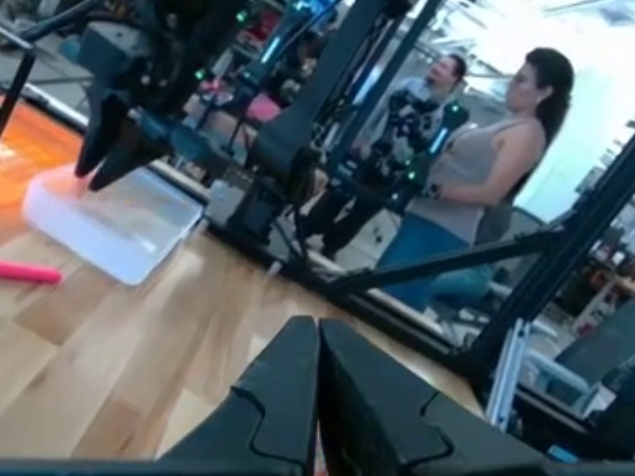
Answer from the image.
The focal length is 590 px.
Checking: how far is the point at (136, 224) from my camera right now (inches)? About 24.9 inches.
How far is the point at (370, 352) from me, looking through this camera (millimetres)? About 90 millimetres.
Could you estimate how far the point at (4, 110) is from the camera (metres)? About 0.277 metres.
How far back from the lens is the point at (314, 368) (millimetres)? About 82 millimetres.
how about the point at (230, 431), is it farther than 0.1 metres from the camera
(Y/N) N.
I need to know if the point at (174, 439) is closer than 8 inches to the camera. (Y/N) N.
